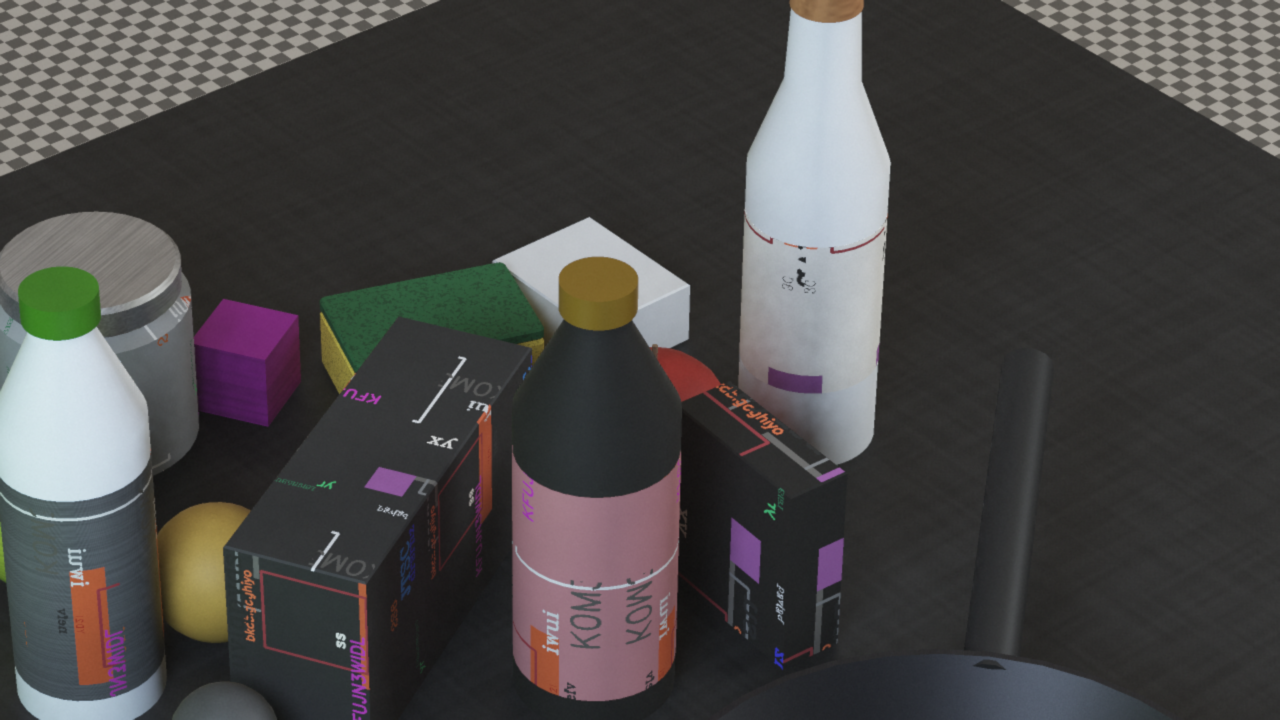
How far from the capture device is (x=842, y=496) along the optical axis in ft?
5.10

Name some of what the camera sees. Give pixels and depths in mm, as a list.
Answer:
- box (378, 529): 1513 mm
- cube (247, 362): 1698 mm

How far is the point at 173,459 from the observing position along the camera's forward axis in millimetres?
1681

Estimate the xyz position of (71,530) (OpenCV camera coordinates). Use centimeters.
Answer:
(-21.6, 6.5, 149.2)

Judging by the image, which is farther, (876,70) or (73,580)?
(876,70)

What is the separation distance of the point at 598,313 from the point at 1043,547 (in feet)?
0.94

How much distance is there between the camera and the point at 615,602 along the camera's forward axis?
59.80 inches

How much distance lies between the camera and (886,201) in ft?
5.39

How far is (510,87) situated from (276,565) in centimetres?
50.2

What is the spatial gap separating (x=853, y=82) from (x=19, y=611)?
1.307ft

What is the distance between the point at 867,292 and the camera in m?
1.66

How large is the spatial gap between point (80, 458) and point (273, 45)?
1.97 metres

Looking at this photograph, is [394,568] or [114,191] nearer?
[394,568]

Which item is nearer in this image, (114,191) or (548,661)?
(548,661)

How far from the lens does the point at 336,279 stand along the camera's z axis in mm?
1808

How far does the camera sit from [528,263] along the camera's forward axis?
5.794 ft

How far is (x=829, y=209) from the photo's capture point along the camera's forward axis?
1.62 m

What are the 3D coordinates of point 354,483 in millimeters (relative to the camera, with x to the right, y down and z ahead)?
(-112, 48, 1536)
